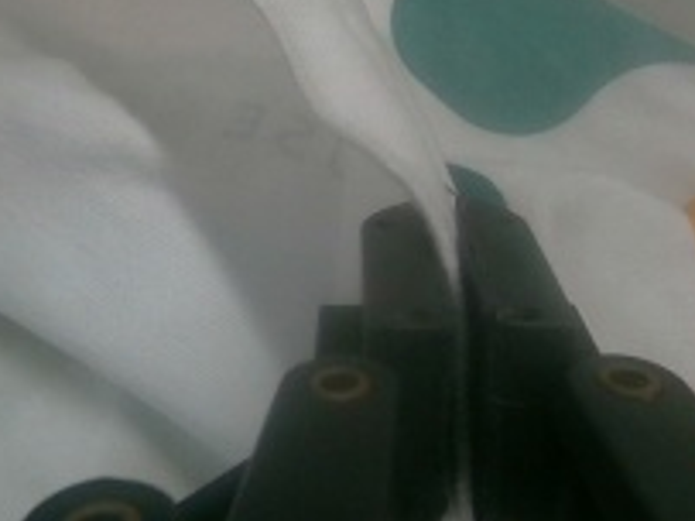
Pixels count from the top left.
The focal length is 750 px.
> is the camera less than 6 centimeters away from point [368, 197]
No.
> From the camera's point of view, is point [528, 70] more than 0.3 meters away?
No.
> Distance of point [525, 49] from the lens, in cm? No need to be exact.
Point [525, 49] has a depth from the camera of 20 centimeters.
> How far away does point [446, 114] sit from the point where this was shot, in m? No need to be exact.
From where the picture was taken, point [446, 114] is about 0.20 meters away.
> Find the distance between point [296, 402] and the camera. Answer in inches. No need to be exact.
Point [296, 402] has a depth from the camera of 3 inches.
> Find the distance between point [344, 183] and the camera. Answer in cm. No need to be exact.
Point [344, 183] has a depth from the camera of 12 centimeters.
